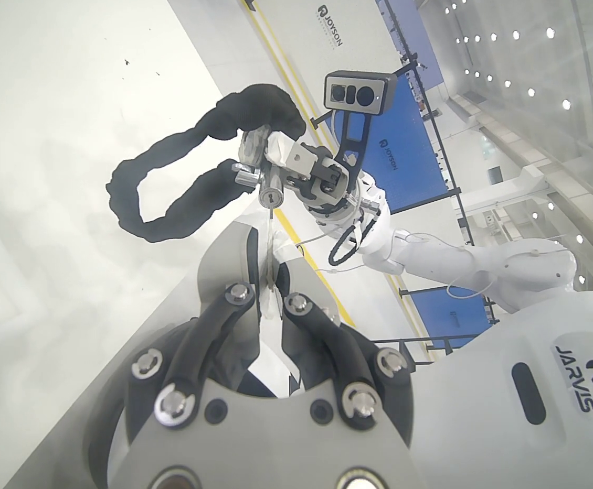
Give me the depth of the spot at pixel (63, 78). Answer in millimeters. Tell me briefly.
From where the picture was taken, the spot at pixel (63, 78) is about 339 millimeters away.
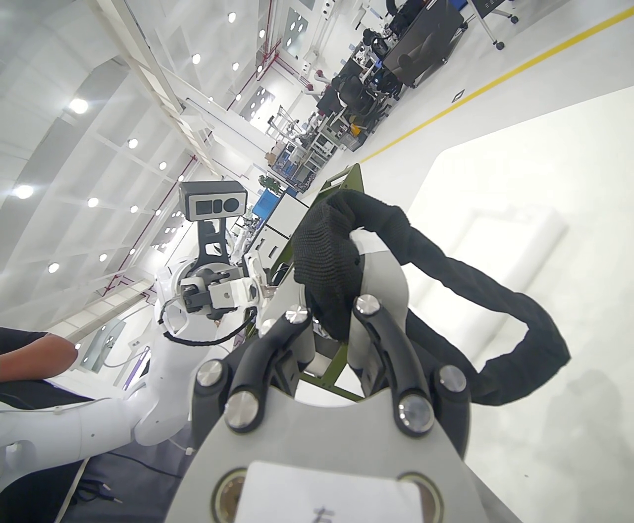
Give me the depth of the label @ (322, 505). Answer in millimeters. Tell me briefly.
From where the picture was taken, the label @ (322, 505) is about 43 millimeters away.
